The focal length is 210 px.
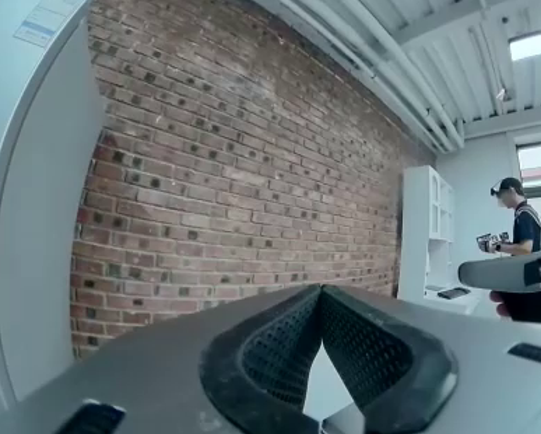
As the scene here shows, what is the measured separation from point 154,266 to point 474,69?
9.585 feet

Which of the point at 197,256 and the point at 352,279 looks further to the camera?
the point at 352,279

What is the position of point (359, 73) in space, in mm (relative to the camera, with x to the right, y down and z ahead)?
(709, -1195, 1400)

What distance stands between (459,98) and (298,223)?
8.112ft

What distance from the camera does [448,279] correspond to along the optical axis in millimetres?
1751

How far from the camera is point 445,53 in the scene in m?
1.149

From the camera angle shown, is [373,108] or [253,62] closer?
[253,62]

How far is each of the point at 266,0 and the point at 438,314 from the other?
1.637m

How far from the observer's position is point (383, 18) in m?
1.057

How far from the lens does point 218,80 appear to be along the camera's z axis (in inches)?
35.08

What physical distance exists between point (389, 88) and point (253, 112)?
1.310 meters

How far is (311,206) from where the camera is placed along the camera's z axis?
1.188 meters

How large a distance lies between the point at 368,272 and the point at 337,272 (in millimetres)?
349

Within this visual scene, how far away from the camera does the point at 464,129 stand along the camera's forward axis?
1.928 metres

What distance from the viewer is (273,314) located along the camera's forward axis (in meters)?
0.090

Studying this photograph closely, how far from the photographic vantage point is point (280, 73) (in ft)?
3.473

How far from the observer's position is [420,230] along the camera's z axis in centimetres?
149.5

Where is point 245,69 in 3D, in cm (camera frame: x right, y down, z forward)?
(-16.0, -75.4, 95.1)

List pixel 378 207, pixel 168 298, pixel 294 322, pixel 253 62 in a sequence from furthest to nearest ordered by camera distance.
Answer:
pixel 378 207 > pixel 253 62 > pixel 168 298 > pixel 294 322

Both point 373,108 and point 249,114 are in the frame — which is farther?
point 373,108

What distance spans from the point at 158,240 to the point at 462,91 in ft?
9.860

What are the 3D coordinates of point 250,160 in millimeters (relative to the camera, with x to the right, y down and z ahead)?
(-98, -268, 998)

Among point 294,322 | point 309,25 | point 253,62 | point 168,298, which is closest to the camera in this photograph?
point 294,322
